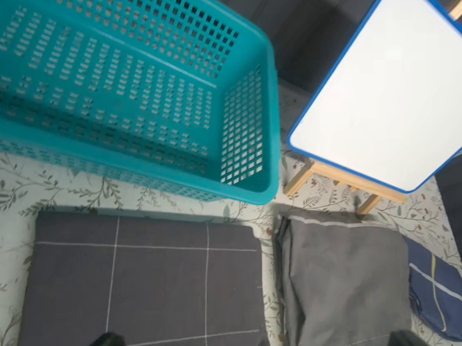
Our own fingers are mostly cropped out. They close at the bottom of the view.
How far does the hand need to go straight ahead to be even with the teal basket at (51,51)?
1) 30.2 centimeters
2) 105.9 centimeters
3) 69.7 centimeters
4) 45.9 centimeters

1) 30.2 centimeters

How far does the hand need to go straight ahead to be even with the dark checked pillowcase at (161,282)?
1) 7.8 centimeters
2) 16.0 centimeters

2) 16.0 centimeters

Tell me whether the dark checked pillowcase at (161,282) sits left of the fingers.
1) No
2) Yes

2) Yes

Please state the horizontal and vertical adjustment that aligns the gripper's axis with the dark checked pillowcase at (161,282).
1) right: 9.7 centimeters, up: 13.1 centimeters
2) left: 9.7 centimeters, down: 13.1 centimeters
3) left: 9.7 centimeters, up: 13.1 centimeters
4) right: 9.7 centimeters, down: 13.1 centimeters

2) left: 9.7 centimeters, down: 13.1 centimeters

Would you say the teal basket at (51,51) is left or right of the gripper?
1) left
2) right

1) left

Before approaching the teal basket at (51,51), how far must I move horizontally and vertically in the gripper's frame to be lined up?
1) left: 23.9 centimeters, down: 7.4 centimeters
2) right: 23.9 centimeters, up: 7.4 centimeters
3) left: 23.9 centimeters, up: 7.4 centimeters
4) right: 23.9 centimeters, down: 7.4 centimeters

3) left: 23.9 centimeters, up: 7.4 centimeters

